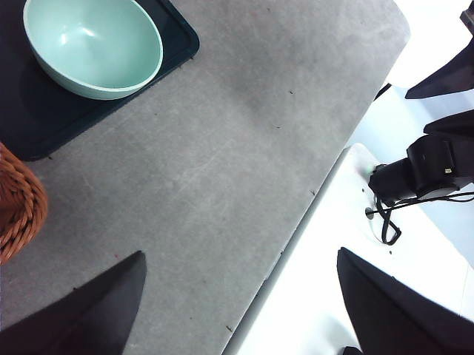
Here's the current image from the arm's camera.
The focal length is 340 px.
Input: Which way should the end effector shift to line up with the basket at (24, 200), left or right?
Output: left
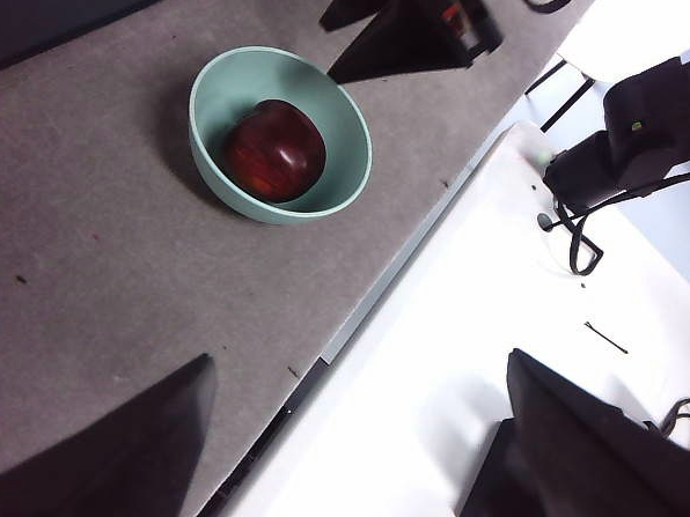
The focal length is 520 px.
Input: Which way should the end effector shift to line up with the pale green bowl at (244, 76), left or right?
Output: left
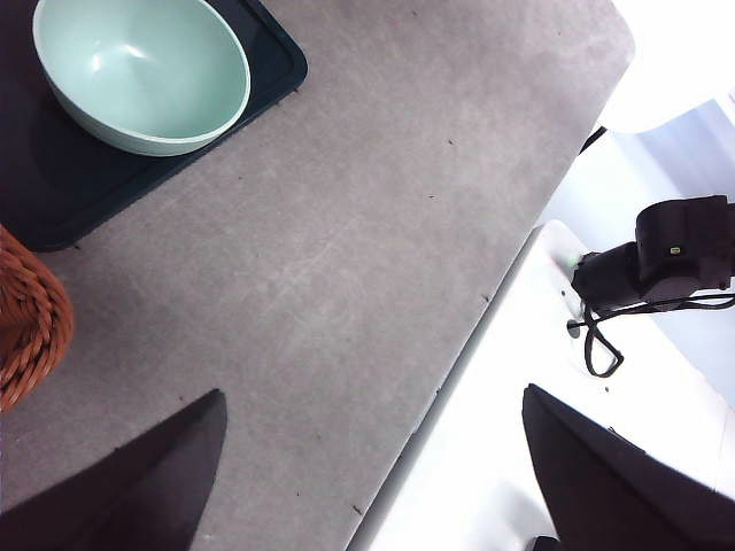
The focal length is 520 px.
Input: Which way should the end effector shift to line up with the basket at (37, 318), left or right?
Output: left
